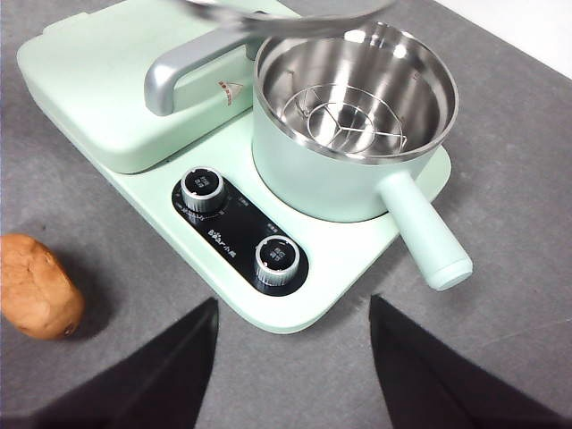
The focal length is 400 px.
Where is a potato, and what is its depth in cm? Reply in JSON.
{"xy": [36, 286], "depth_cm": 29.4}
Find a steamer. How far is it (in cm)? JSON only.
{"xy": [353, 124], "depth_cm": 36.6}
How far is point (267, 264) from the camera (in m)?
0.293
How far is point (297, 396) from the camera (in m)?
0.320
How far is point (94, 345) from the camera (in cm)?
32.1
